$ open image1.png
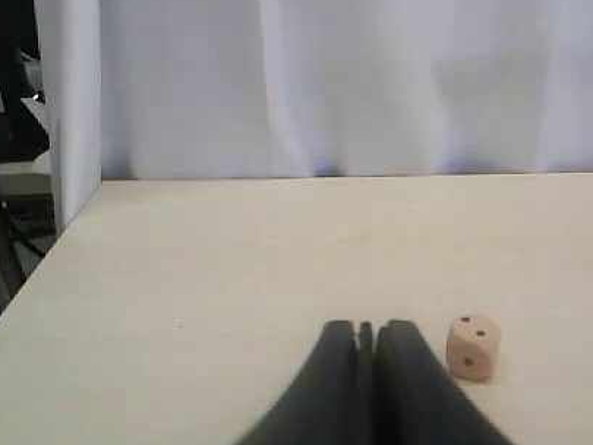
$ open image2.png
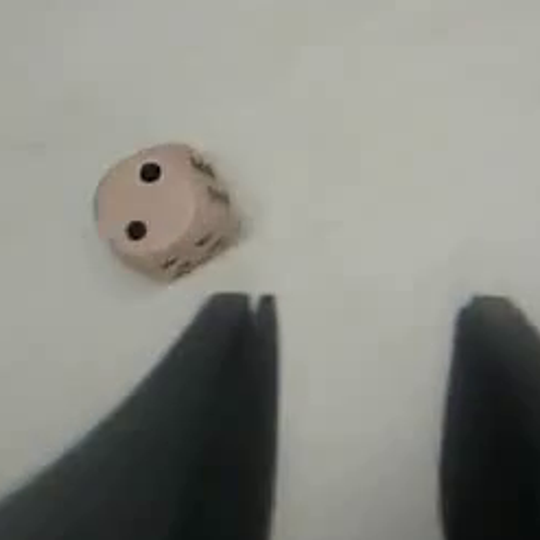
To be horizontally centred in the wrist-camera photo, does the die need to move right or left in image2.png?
right
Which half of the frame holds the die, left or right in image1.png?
right
